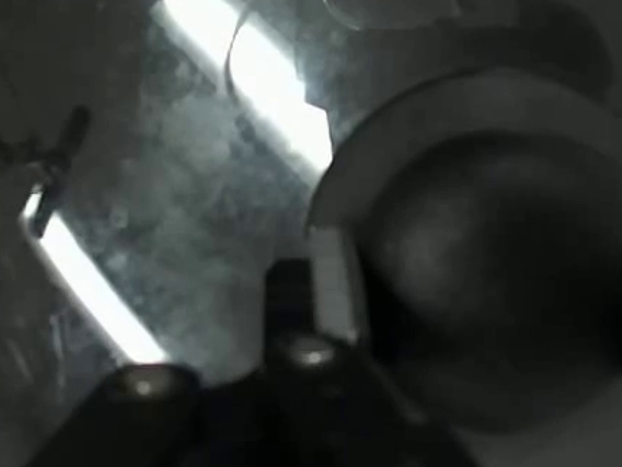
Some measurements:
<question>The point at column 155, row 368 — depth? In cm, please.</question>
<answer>roughly 11.9 cm</answer>
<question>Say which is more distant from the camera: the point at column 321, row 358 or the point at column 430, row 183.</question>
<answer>the point at column 430, row 183</answer>
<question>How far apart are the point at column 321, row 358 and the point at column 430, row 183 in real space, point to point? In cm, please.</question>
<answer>roughly 4.1 cm</answer>
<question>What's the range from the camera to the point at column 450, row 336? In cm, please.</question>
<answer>roughly 15.4 cm</answer>
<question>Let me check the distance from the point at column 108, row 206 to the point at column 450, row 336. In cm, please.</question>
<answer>roughly 8.2 cm</answer>
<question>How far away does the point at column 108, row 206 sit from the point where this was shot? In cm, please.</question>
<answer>roughly 20.7 cm</answer>
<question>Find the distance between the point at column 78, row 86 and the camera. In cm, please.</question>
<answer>roughly 20.5 cm</answer>
